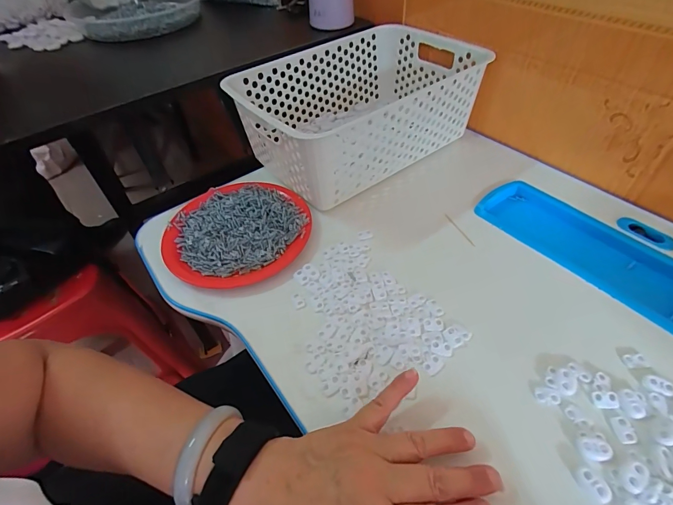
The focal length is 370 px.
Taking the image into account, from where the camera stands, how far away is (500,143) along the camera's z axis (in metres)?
0.523

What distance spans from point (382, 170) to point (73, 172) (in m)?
1.710

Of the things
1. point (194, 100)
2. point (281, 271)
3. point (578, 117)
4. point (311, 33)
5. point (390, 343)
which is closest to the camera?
point (390, 343)

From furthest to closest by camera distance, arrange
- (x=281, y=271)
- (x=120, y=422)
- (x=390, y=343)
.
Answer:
(x=281, y=271) → (x=390, y=343) → (x=120, y=422)

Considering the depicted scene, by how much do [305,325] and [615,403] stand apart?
25.5cm

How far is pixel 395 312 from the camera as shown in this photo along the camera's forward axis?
1.139ft

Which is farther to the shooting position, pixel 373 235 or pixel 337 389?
pixel 373 235

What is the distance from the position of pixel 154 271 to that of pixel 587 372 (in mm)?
422

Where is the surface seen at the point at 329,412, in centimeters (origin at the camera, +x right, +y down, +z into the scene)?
(-0.6, 12.7, 29.1)

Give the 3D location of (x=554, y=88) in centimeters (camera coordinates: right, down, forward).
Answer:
(25.5, -19.2, 43.0)

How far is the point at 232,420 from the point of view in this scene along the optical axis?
0.876 feet

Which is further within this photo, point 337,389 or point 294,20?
point 294,20

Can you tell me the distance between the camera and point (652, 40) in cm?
33.8

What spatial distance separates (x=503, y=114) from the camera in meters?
0.497

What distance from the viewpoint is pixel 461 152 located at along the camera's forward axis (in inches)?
20.42

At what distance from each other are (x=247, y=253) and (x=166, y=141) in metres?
1.563

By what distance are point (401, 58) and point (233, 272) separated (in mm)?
429

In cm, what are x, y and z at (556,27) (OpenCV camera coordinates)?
(23.8, -24.3, 39.6)

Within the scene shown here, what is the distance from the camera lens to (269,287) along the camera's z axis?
377 millimetres

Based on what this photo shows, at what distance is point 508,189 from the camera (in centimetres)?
46.2

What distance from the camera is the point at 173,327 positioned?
3.159 ft

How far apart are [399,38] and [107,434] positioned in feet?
1.976
